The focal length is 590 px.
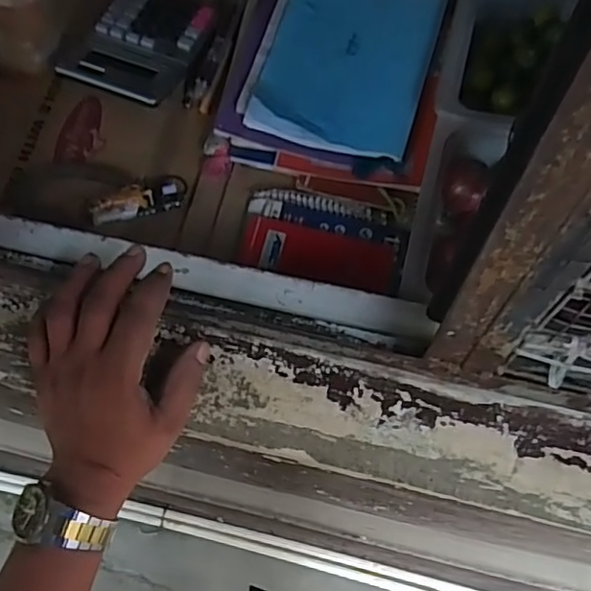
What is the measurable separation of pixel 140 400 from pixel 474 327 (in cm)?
21.1

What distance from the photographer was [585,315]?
316mm

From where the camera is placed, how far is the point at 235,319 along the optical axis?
1.401 ft

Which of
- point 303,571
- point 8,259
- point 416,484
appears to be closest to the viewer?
point 416,484

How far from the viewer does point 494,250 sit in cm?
28.1

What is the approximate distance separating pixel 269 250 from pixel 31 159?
9.79 inches

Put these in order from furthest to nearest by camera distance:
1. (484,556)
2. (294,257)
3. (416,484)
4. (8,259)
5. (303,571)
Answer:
1. (303,571)
2. (484,556)
3. (294,257)
4. (8,259)
5. (416,484)

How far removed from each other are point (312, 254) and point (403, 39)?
23.9 cm

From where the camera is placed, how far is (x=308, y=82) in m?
0.60

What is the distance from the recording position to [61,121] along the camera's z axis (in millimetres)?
615

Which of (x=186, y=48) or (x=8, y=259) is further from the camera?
(x=186, y=48)

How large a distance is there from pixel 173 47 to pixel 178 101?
0.167 ft

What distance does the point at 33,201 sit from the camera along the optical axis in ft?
1.85

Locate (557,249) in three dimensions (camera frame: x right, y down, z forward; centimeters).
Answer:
(11.2, -1.7, 26.7)

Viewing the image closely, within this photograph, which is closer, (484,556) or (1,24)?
(1,24)

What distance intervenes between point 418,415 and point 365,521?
567mm

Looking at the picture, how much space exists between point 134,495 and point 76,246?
894 millimetres

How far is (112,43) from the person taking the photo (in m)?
0.64

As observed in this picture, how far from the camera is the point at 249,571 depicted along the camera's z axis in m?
1.26

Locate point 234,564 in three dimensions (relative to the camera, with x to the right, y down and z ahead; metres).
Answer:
(-0.140, 0.618, 1.269)

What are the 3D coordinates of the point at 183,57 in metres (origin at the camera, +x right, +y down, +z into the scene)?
(-0.111, -0.226, 0.632)

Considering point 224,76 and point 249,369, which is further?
point 224,76

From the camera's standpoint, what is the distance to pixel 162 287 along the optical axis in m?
0.40
